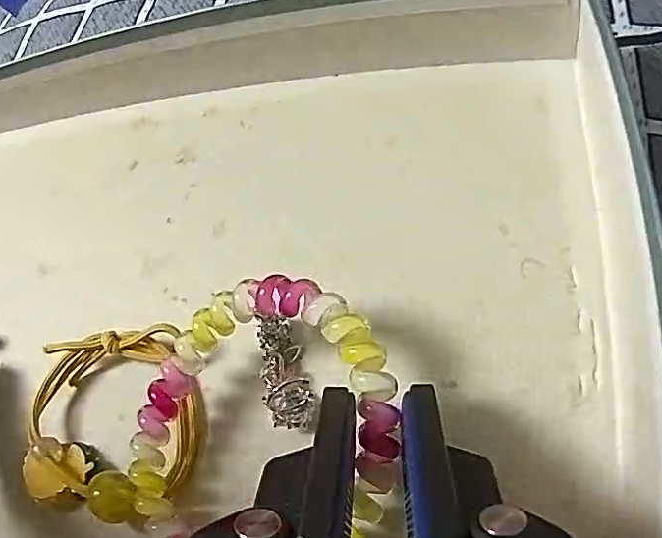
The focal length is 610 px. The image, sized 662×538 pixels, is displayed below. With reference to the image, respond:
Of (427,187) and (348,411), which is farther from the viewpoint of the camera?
(427,187)

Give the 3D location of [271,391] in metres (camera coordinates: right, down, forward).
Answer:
(-0.014, 0.029, 0.141)

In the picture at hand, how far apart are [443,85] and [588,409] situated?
105 millimetres

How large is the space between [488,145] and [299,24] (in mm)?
68

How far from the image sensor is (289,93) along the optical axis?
192 mm

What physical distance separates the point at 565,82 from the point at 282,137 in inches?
3.47

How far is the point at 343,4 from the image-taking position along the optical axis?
16.5 cm

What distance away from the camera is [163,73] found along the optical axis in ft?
0.647

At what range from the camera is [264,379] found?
5.65 inches

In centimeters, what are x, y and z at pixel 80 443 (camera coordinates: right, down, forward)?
(-6.9, 4.8, 15.2)

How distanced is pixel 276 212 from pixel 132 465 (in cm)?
8.0

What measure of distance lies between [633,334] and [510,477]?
0.041 metres

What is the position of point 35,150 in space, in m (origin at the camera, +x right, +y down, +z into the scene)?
(-0.119, -0.047, 0.220)

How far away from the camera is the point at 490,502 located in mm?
82

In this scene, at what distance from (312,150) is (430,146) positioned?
3.5 centimetres

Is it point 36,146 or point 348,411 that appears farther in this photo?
point 36,146

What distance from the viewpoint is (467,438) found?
13.0cm

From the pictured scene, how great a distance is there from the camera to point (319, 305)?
0.129 meters

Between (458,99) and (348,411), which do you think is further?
(458,99)

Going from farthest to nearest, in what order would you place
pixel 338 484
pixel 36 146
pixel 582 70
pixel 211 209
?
pixel 36 146
pixel 211 209
pixel 582 70
pixel 338 484

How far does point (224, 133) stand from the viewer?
0.192 metres

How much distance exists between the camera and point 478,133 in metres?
0.166

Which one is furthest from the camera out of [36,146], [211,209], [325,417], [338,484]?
[36,146]
